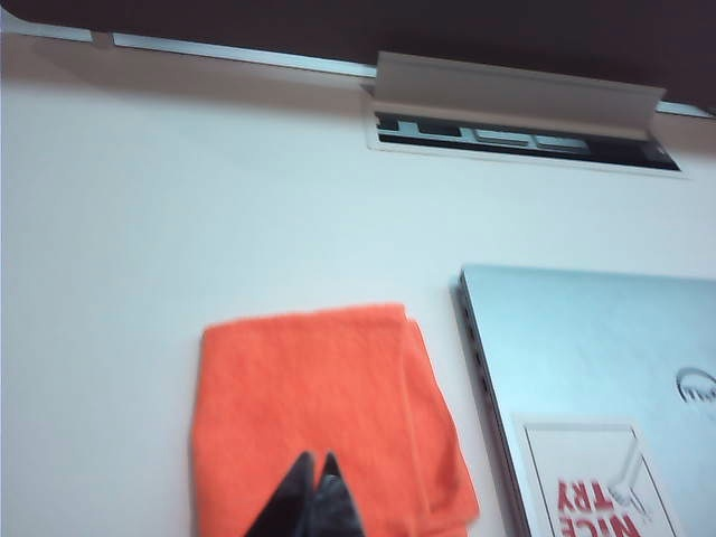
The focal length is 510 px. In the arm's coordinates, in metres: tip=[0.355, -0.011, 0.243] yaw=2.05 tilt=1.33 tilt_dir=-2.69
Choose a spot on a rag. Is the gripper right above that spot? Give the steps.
Rag: pixel (323, 392)
Spot straight below the gripper: below the picture
Gap right in the picture ≈ 0.004 m
Gap up in the picture ≈ 0.143 m
Picture right, in the arm's axes = (cos(yaw), sin(yaw)) = (cos(2.05), sin(2.05)) = (-0.461, 0.887)
Picture up, in the arm's axes = (-sin(yaw), cos(yaw)) = (-0.887, -0.461)
Move = gap right * picture right + gap up * picture up = 0.004 * (-0.461, 0.887) + 0.143 * (-0.887, -0.461) = (-0.129, -0.062) m
Target = tip + move = (0.355, -0.011) + (-0.129, -0.062) = (0.226, -0.073) m
Length of the move = sqrt((-0.129)^2 + (-0.062)^2) = 0.143 m
Lined up (within 0.02 m)? 0.143 >= 0.02, so no
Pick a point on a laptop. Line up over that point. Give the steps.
Laptop: pixel (593, 358)
Spot straight below the gripper: below the picture
Gap right in the picture ≈ 0.199 m
Gap up in the picture ≈ 0.190 m
Picture right, in the arm's axes = (cos(yaw), sin(yaw)) = (cos(2.05), sin(2.05)) = (-0.461, 0.887)
Picture up, in the arm's axes = (-sin(yaw), cos(yaw)) = (-0.887, -0.461)
Move = gap right * picture right + gap up * picture up = 0.199 * (-0.461, 0.887) + 0.190 * (-0.887, -0.461) = (-0.260, 0.089) m
Target = tip + move = (0.355, -0.011) + (-0.260, 0.089) = (0.095, 0.078) m
Length of the move = sqrt((-0.260)^2 + 0.089^2) = 0.275 m
Lined up before moving (within 0.02 m)? 0.275 >= 0.02, so no
